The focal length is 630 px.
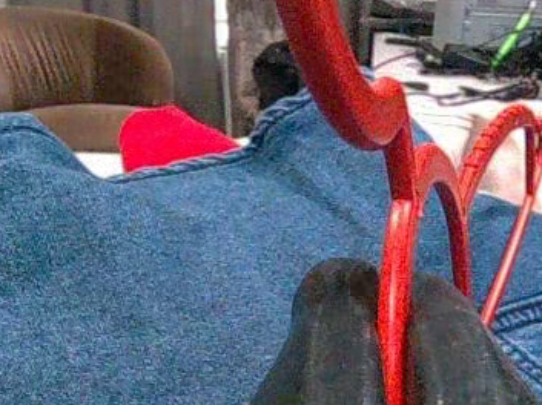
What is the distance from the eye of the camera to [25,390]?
0.144 meters

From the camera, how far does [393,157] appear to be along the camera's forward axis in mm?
90

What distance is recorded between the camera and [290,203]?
0.682 ft

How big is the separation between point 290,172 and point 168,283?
0.253 feet

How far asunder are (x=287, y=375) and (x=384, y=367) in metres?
0.012

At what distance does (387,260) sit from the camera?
8.6 cm

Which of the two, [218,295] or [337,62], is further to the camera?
[218,295]

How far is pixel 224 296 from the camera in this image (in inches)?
6.27

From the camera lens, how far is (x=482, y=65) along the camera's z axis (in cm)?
108.8

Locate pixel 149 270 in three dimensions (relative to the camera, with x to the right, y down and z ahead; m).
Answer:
(-0.031, 0.017, 0.162)

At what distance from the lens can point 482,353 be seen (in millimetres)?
68

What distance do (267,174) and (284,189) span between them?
0.012 meters

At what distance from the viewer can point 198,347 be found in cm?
14.9

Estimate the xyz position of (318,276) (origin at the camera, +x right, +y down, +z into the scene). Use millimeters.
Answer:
(7, 10, 86)

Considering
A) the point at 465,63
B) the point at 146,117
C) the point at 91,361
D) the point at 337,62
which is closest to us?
the point at 337,62

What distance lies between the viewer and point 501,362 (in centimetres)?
6.8

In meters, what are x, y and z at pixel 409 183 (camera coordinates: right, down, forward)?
(0.020, -0.003, 0.091)

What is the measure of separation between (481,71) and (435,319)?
1.105 m

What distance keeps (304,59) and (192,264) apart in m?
0.108

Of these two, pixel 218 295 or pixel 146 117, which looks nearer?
pixel 218 295

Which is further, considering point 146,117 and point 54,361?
point 146,117

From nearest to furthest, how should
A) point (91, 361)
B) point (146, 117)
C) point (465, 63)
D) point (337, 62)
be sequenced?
point (337, 62)
point (91, 361)
point (146, 117)
point (465, 63)
